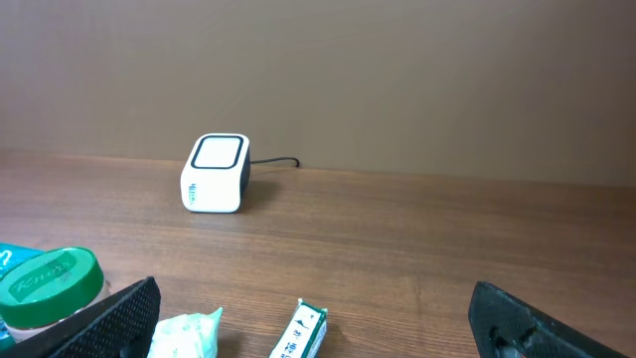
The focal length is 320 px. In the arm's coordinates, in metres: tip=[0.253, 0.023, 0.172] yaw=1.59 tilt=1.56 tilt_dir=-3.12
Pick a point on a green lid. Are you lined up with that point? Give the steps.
Green lid: at (52, 284)
Spot straight below the gripper: below the image
Offset right in the image ≈ -0.197 m
Offset up in the image ≈ 0.110 m
Image right, in the arm's axes = (cos(yaw), sin(yaw)) = (cos(1.59), sin(1.59)) = (-0.019, 1.000)
Image up, in the arm's axes = (-sin(yaw), cos(yaw)) = (-1.000, -0.019)
Move = offset right × image right + offset up × image up = -0.197 × (-0.019, 1.000) + 0.110 × (-1.000, -0.019) = (-0.106, -0.199) m
New position = tip + move = (0.253, 0.023) + (-0.106, -0.199) = (0.147, -0.176) m
Distance to move = √((-0.106)² + (-0.199)²) = 0.225 m
Lined up (within 0.02 m)? 0.225 ≥ 0.02, so no
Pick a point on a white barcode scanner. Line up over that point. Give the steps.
White barcode scanner: at (215, 174)
Spot straight below the gripper: below the image
Offset right in the image ≈ -0.149 m
Offset up in the image ≈ 0.362 m
Image right, in the arm's axes = (cos(yaw), sin(yaw)) = (cos(1.59), sin(1.59)) = (-0.019, 1.000)
Image up, in the arm's axes = (-sin(yaw), cos(yaw)) = (-1.000, -0.019)
Move = offset right × image right + offset up × image up = -0.149 × (-0.019, 1.000) + 0.362 × (-1.000, -0.019) = (-0.359, -0.156) m
New position = tip + move = (0.253, 0.023) + (-0.359, -0.156) = (-0.106, -0.133) m
Distance to move = √((-0.359)² + (-0.156)²) = 0.391 m
Lined up already (within 0.02 m)? 0.391 ≥ 0.02, so no
